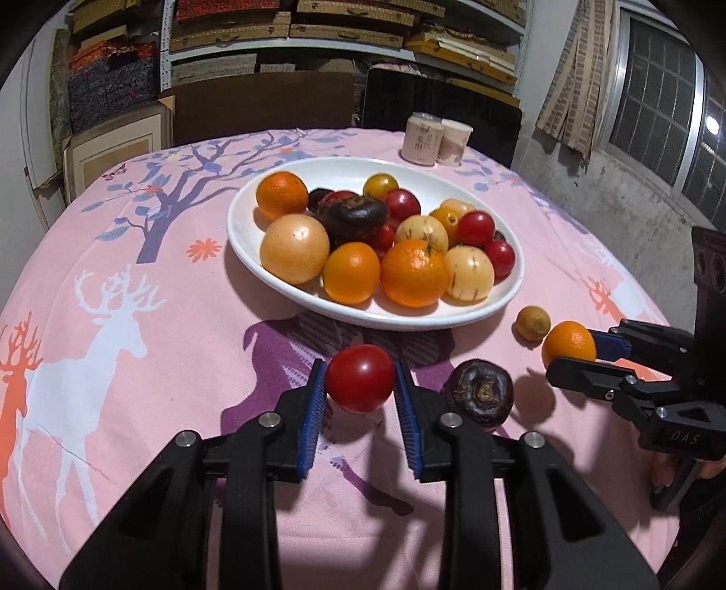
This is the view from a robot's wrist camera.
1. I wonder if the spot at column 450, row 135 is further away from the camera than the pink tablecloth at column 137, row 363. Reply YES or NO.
YES
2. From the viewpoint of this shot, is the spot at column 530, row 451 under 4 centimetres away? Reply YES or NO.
NO
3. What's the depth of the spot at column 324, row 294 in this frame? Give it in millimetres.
Approximately 175 millimetres.
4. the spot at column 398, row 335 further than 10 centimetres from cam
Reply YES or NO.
YES
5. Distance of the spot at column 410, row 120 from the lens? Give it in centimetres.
40.3 centimetres.
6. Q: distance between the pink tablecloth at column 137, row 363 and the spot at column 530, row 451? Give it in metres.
About 0.201 metres apart.
